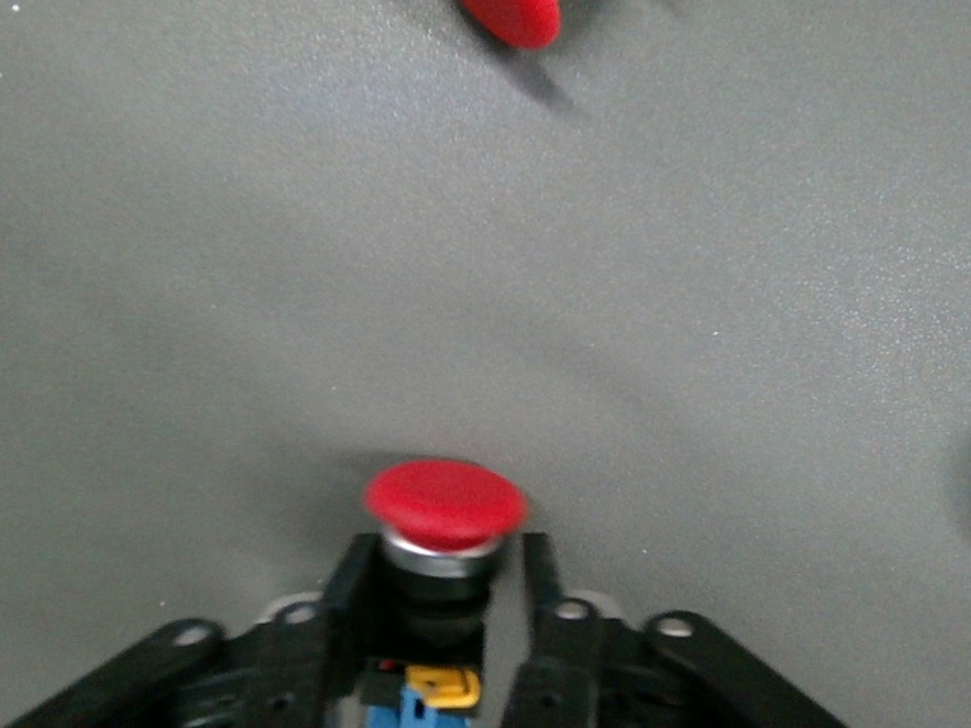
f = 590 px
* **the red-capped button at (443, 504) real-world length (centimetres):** 4.1
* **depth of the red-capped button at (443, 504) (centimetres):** 14.2
